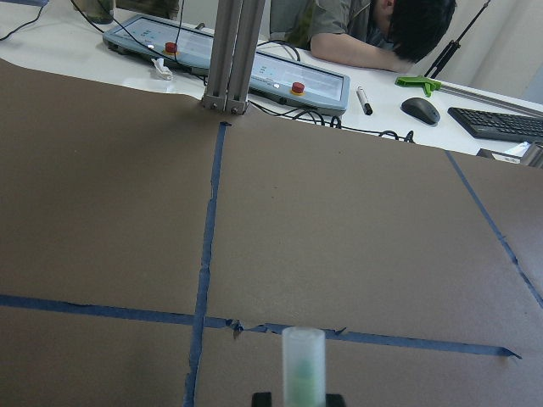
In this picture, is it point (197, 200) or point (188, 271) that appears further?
point (197, 200)

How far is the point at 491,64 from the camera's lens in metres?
2.138

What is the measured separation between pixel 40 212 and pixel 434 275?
43.4 cm

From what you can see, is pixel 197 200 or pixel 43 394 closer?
pixel 43 394

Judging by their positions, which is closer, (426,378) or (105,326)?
(105,326)

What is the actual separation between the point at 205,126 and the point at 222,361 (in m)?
0.365

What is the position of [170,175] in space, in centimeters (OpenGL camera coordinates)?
(-12.5, 3.8, -48.5)

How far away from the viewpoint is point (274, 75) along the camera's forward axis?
97.9cm

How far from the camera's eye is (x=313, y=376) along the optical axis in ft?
0.569

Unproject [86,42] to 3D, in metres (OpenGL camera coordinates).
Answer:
(-0.445, 0.391, -0.944)

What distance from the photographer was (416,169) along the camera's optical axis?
0.639 m

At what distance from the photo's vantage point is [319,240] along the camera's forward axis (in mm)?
459

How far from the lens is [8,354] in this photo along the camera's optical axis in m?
0.288

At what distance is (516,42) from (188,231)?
7.343 ft

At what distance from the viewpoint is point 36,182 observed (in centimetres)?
42.3

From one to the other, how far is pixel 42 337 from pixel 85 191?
17.6 centimetres

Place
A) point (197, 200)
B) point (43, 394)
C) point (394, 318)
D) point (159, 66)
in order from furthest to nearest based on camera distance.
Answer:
point (159, 66)
point (197, 200)
point (394, 318)
point (43, 394)

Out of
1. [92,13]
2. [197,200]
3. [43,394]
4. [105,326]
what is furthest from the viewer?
[92,13]

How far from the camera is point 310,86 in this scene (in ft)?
3.235

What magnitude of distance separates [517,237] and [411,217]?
16.5cm

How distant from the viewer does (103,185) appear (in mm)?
445

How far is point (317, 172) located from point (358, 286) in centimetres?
20.0

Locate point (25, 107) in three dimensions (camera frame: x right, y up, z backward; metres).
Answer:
(-0.326, 0.130, -0.519)
